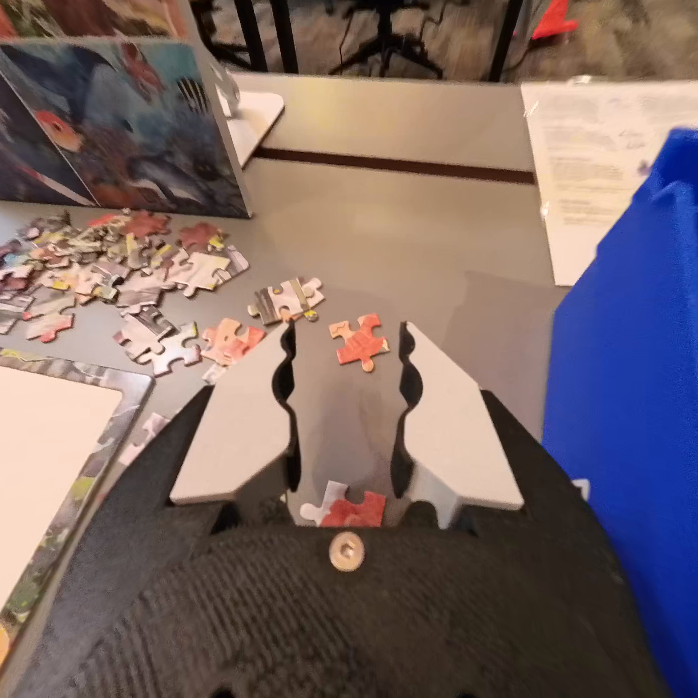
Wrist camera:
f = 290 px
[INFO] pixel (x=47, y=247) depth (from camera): 25.2 centimeters
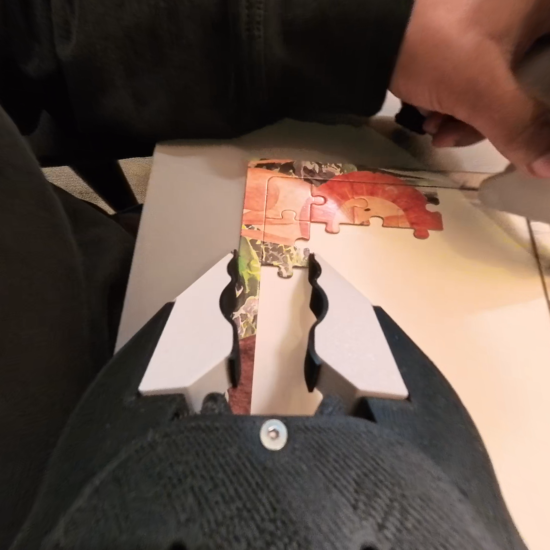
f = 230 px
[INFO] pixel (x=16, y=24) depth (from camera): 13.7 centimeters
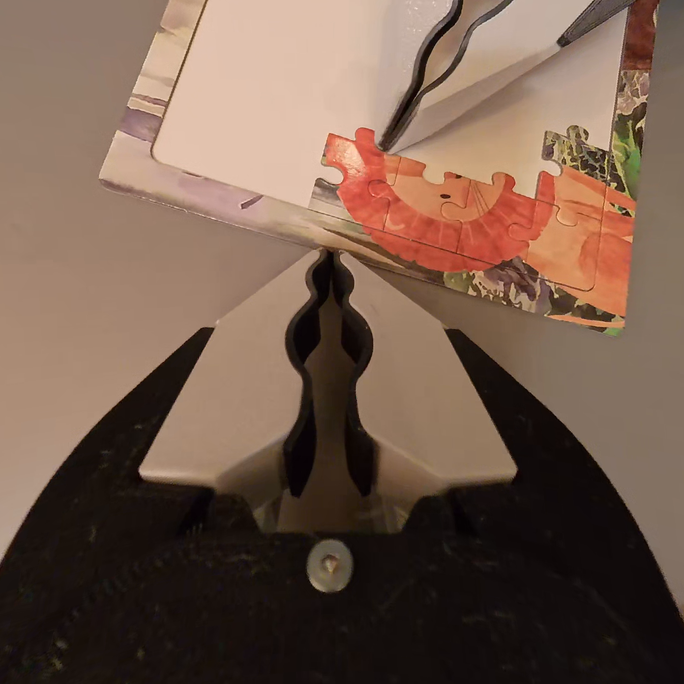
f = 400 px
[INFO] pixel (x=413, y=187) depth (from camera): 15.8 centimeters
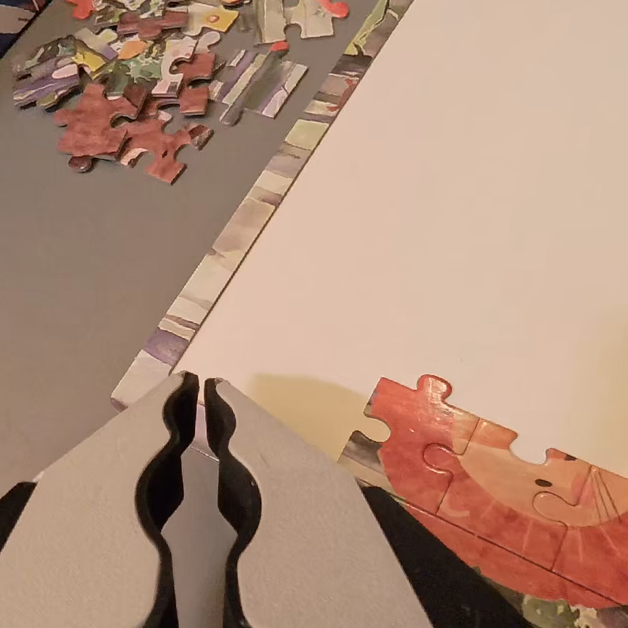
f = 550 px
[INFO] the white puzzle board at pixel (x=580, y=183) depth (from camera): 22.7 centimeters
